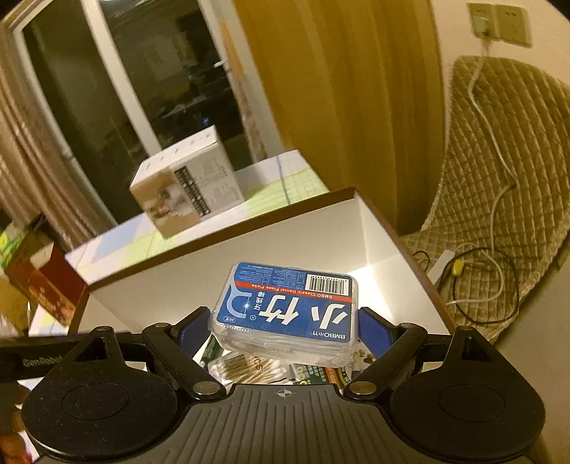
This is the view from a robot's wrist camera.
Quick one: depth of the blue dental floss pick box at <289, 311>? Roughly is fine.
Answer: 13 cm
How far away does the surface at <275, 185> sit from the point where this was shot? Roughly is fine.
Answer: 52 cm
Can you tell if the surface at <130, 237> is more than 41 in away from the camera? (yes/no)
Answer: no
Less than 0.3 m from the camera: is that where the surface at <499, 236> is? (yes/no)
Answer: no
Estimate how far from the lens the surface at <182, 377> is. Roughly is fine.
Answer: 6 cm
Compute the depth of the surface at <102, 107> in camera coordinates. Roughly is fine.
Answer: 124 cm
